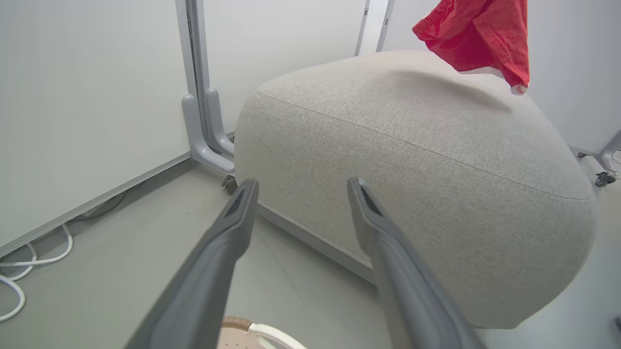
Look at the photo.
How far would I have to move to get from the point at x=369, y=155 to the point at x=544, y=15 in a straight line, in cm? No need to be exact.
127cm
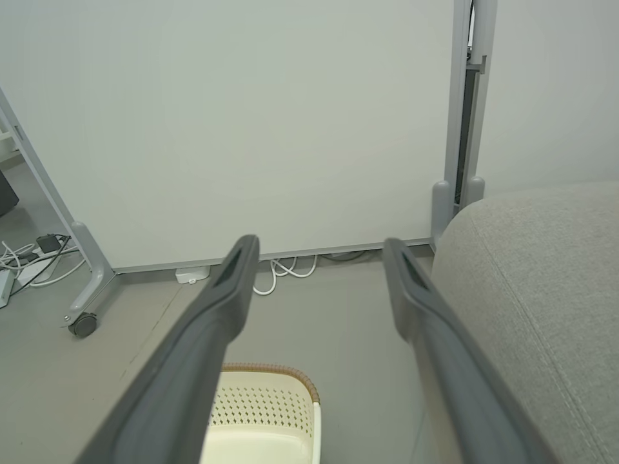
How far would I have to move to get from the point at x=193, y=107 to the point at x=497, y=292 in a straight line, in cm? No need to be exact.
66cm
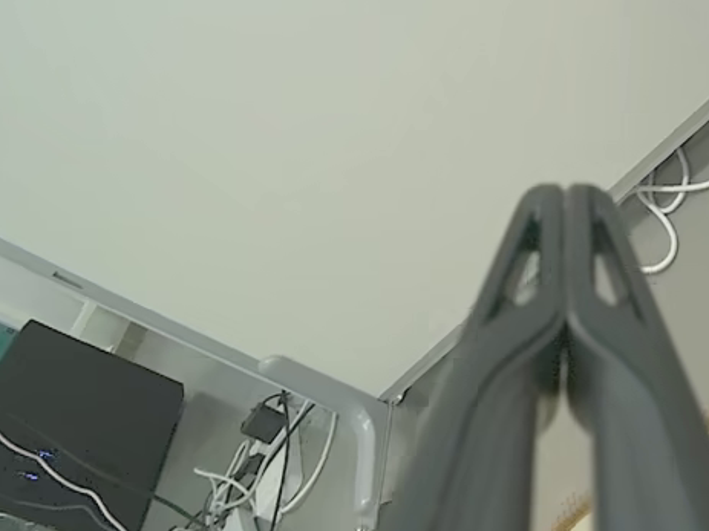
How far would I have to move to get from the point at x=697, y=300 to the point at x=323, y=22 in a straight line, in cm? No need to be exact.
47cm
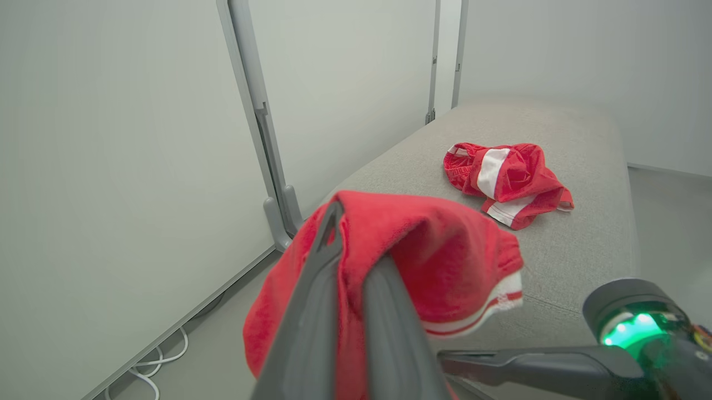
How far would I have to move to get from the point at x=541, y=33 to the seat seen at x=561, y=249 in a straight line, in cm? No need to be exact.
114cm
